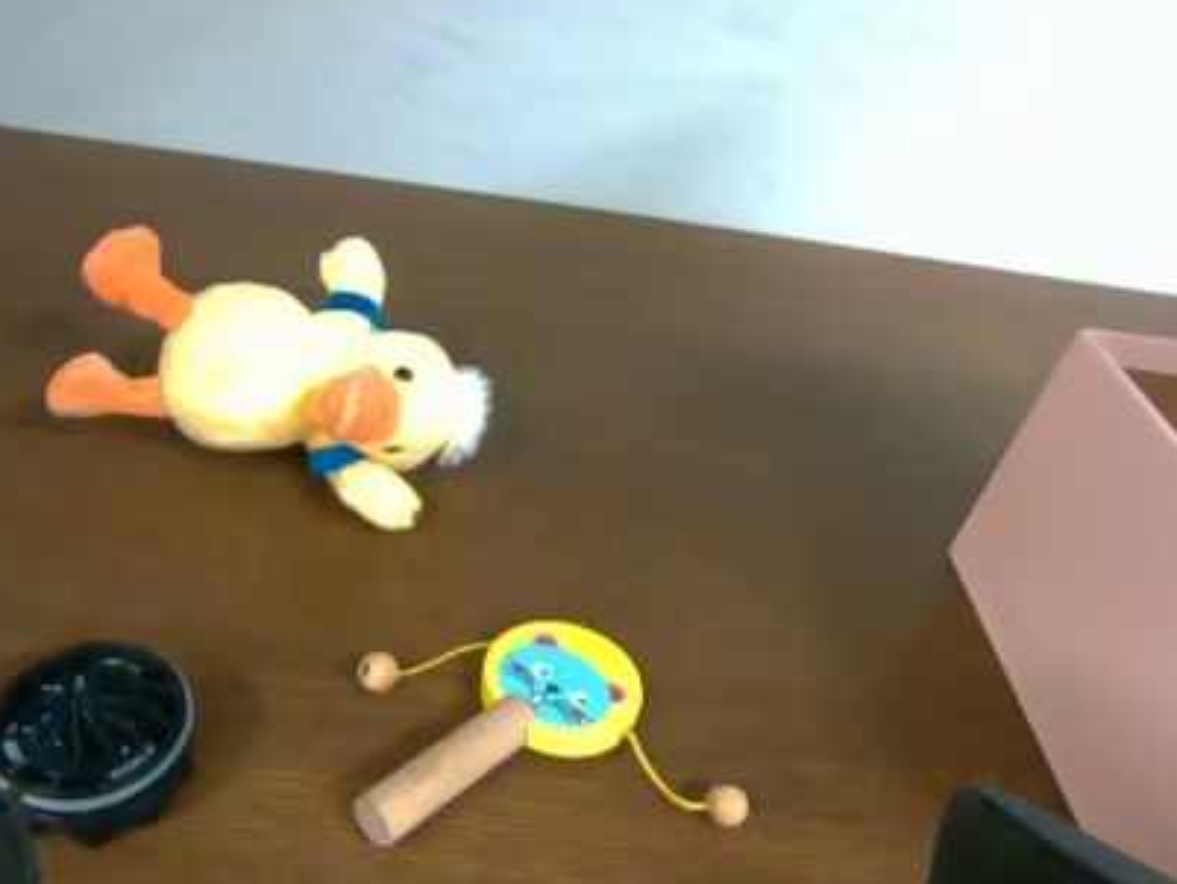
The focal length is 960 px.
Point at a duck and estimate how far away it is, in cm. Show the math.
Position in the image: (283, 377)
Opposite edges: (90, 286), (486, 423)
Size in pixels = √((486 − 90)² + (423 − 286)²) = 419 px
True size ≈ 15.2 cm
Distance = focal length × true size ÷ size in pixels = 960 × 15.2 ÷ 419 = 34.8 cm
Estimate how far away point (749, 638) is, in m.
0.328
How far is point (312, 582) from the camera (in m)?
0.323
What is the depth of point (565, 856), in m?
0.257
